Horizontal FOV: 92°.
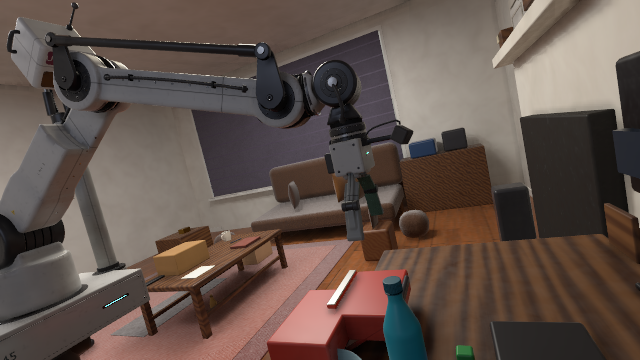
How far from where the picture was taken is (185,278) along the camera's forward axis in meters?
2.40

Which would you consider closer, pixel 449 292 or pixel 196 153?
pixel 449 292

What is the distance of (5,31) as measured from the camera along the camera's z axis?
302.0cm

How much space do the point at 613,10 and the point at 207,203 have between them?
659.3 cm

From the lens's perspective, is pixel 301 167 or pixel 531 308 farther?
pixel 301 167

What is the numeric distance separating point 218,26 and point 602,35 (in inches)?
154.28

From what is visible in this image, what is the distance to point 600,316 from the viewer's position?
2.029 ft

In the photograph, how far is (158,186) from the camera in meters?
6.03

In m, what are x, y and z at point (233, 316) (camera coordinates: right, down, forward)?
(-0.712, 1.124, 2.548)

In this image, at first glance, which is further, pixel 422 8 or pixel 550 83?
pixel 422 8

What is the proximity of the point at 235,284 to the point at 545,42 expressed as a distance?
3200 millimetres

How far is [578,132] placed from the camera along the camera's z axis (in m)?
1.20

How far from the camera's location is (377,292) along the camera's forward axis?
73.3 cm

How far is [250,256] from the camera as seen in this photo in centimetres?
374.7

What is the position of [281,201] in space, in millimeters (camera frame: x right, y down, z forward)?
(-650, 363, 5221)

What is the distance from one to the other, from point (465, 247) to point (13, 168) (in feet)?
18.04

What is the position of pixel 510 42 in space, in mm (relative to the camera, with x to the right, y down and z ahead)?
(1125, -812, 1827)

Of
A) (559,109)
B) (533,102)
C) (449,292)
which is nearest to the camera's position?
(449,292)

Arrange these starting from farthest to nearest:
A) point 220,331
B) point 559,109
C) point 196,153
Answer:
point 196,153
point 220,331
point 559,109

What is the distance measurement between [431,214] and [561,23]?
3.11m

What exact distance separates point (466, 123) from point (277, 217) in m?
3.04

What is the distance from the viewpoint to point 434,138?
4.44m

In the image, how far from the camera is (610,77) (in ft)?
3.49
